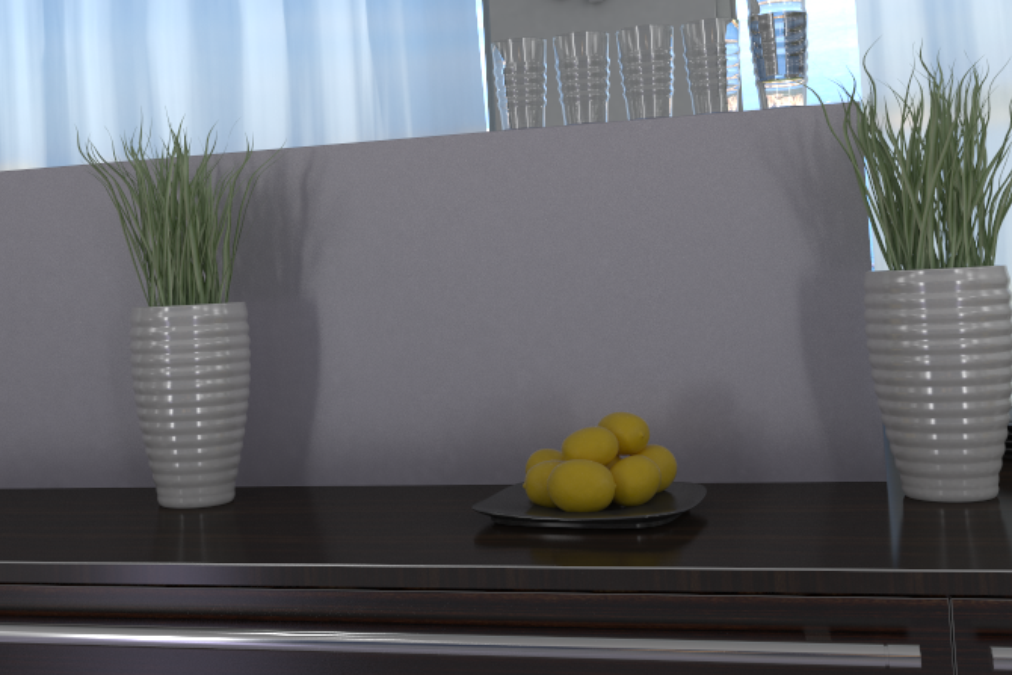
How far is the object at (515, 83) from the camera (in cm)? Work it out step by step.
Edges: (518, 38), (527, 128)
Physical size ≈ 11.8 cm
Size in the image = √((527 - 518)² + (128 - 38)²) = 90 px
Focal length ≈ 1340 px
Distance = focal length × physical size / size in the image = 1340 × 11.8 / 90 = 175.7 cm
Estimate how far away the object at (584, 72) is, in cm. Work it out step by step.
Edges: (579, 32), (586, 122)
Physical size ≈ 11.7 cm
Size in the image = √((586 - 579)² + (122 - 32)²) = 90 px
Distance = focal length × physical size / size in the image = 1340 × 11.7 / 90 = 174.2 cm
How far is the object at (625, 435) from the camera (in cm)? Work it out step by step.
Edges: (599, 426), (648, 427)
Physical size ≈ 5.5 cm
Size in the image = √((648 - 599)² + (427 - 426)²) = 49 px
Distance = focal length × physical size / size in the image = 1340 × 5.5 / 49 = 150.4 cm
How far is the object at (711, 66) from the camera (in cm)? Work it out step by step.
Edges: (708, 18), (715, 112)
Physical size ≈ 11.8 cm
Size in the image = √((715 - 708)² + (112 - 18)²) = 94 px
Distance = focal length × physical size / size in the image = 1340 × 11.8 / 94 = 168.2 cm
